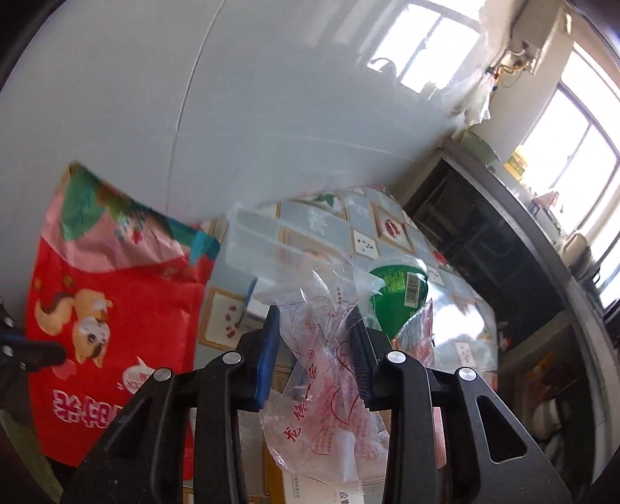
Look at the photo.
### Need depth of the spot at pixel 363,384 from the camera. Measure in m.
0.074

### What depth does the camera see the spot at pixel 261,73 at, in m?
0.212

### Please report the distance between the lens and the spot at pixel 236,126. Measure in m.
0.256

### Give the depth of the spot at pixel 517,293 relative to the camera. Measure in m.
1.071

